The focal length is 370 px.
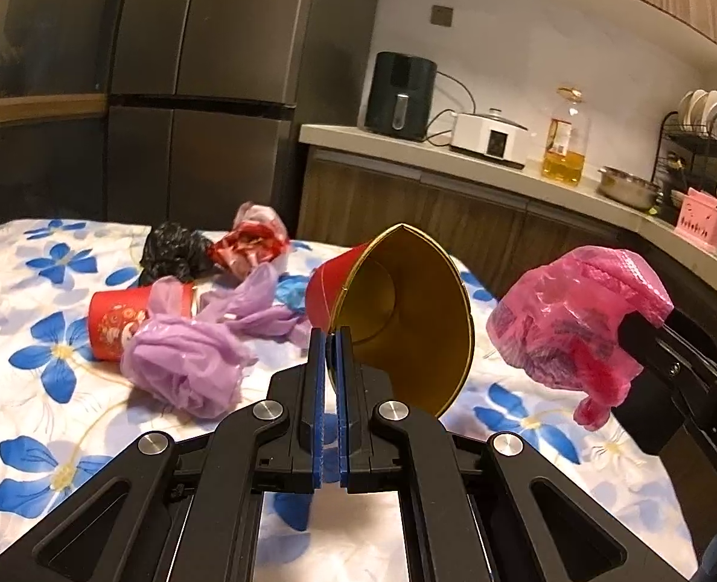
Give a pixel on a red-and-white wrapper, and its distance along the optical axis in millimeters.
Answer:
[254, 240], 382 millimeters

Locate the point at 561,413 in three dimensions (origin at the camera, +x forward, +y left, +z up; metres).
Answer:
(0.301, -0.195, -0.122)

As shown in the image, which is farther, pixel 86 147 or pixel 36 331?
pixel 86 147

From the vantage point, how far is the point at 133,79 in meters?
0.854

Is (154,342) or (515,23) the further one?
(515,23)

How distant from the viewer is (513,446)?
69mm

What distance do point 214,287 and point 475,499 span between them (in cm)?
35.1

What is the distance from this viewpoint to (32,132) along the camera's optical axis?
71.9 centimetres

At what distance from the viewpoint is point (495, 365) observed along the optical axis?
0.354 m

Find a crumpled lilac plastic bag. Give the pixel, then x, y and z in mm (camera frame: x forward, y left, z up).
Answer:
(188, 363), at (199, 100, -46)

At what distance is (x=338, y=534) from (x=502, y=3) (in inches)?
64.76

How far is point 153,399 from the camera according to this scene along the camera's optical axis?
221 mm

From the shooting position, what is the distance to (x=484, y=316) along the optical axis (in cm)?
45.9

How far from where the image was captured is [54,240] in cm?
36.8

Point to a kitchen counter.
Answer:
(455, 160)

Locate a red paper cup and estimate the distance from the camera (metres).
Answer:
(115, 321), 0.214 metres

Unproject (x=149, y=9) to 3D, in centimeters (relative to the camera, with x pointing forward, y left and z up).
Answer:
(74.1, 63.5, 85.2)

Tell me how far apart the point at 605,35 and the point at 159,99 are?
169.6 centimetres

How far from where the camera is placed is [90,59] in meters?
0.828

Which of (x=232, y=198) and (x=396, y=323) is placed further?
(x=232, y=198)

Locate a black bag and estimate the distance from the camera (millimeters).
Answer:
(172, 252), 333 millimeters

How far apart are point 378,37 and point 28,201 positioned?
145.8 centimetres
